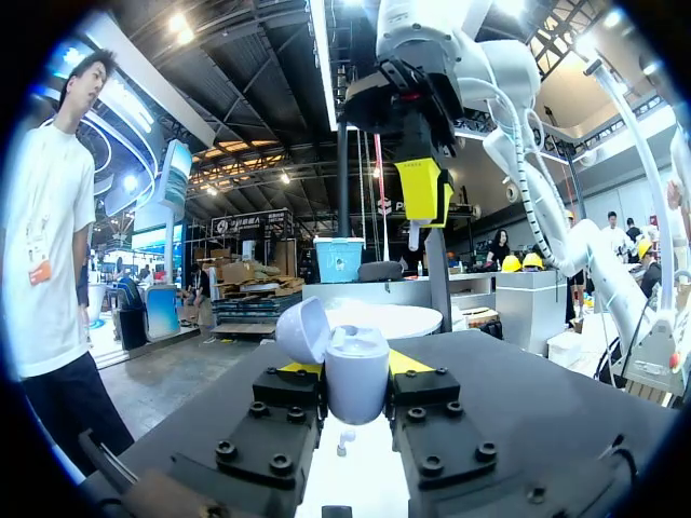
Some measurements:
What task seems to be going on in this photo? The gripper seems to be handling an open earbud case, with a white earbud lying nearby, perhaps to put the earbud in.
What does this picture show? A wide-angle view from a gripper holding a small open pale case over a work surface in a large exhibition-style hall, with a white robot arm on the right, a person in a white T-shirt on the left, and stacked materials in the background.
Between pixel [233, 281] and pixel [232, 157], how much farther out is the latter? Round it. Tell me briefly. Close to 2.25m.
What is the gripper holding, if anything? A small pale case with its lid open
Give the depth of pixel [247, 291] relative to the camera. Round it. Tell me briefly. Close to 2.76m.
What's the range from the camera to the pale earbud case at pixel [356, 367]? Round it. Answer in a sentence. The camera is 0.08m from the pale earbud case at pixel [356, 367].
